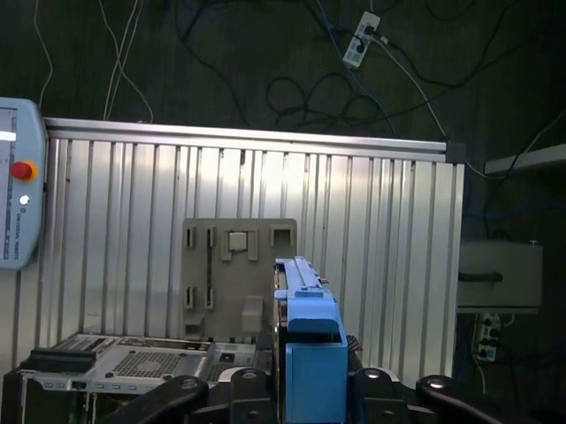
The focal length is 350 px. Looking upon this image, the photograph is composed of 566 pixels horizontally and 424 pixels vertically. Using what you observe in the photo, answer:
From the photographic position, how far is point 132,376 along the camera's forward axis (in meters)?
0.486

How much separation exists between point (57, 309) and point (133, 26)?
1.335m

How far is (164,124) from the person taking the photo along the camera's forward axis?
1.497 meters

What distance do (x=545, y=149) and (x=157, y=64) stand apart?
5.000 ft

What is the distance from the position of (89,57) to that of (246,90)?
2.276 ft

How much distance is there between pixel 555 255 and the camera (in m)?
1.516

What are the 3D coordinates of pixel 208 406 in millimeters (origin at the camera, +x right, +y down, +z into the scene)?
(-22, 56, 102)

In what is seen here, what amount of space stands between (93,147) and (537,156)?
1.363 m

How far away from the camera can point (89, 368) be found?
0.498 metres

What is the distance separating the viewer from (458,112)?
1.499 metres

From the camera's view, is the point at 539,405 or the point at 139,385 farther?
the point at 539,405

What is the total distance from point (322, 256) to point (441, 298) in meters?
0.239

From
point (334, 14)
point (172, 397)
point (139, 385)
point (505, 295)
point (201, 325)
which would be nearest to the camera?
point (172, 397)

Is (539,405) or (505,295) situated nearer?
(505,295)

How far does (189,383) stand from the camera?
0.348 feet

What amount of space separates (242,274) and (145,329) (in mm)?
208

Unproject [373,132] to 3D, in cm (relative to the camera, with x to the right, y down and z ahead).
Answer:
(39.4, -36.5, 149.8)

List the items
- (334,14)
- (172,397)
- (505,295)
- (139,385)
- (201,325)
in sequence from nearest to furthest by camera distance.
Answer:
1. (172,397)
2. (139,385)
3. (201,325)
4. (505,295)
5. (334,14)

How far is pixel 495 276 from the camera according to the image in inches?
42.58

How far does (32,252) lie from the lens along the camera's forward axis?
24.04 inches

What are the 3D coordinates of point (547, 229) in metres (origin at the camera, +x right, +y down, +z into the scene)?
(1.166, 0.053, 1.516)

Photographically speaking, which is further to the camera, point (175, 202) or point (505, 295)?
point (505, 295)

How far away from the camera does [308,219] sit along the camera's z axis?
650mm
